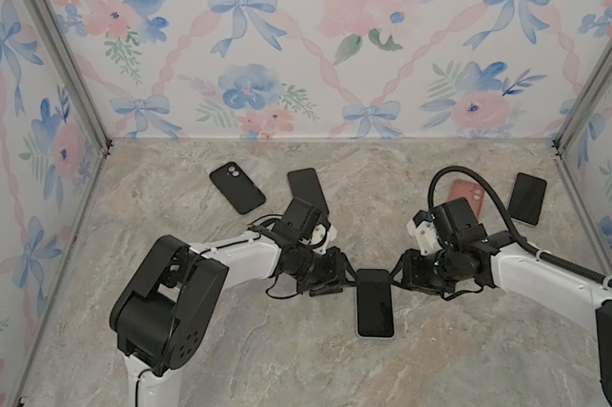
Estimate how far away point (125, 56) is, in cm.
107.7
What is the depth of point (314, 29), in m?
1.034
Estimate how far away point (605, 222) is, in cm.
110.8
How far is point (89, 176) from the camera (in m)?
1.218
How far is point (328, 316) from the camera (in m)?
0.939
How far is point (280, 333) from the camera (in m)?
0.919
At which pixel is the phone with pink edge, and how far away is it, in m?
(299, 181), 1.156 m
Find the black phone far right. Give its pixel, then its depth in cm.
(525, 201), 111.5 cm
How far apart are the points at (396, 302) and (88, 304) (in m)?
0.612
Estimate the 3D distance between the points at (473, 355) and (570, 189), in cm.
54.3
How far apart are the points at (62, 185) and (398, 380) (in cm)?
82.9
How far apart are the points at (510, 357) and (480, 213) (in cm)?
32.6
